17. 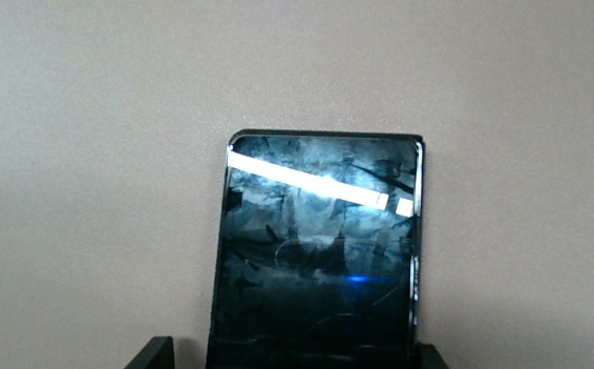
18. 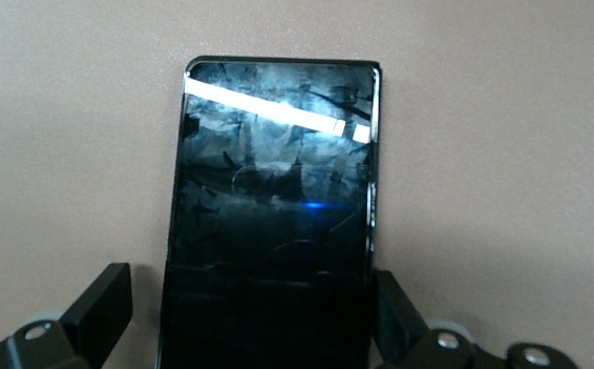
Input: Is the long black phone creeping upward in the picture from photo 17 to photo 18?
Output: yes
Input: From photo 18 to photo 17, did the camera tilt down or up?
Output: up
